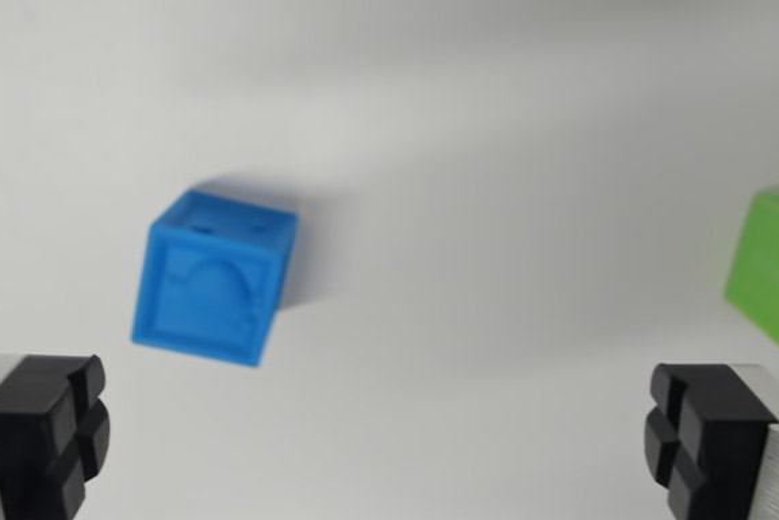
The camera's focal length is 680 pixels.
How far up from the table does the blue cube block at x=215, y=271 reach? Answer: about 0.057 m
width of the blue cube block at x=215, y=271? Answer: about 0.053 m
